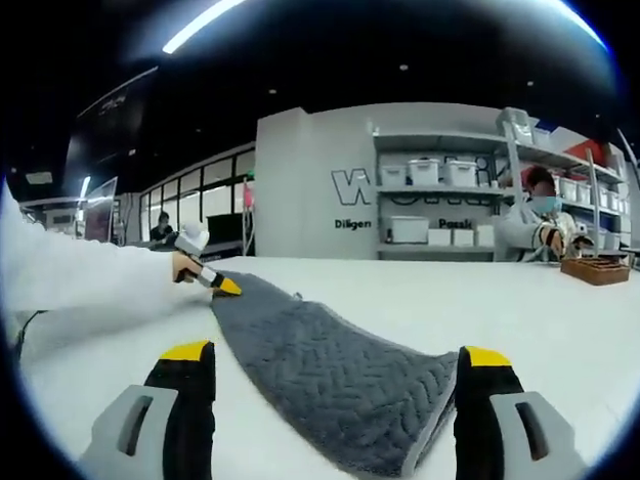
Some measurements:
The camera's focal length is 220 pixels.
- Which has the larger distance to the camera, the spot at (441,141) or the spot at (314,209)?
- the spot at (314,209)
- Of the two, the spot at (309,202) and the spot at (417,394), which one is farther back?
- the spot at (309,202)
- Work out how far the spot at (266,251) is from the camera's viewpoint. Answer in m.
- 2.97 meters
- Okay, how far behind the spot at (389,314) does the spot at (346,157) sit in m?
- 2.28 meters
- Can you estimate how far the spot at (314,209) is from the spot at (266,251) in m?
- 0.89 meters
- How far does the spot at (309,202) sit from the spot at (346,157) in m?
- 0.77 meters
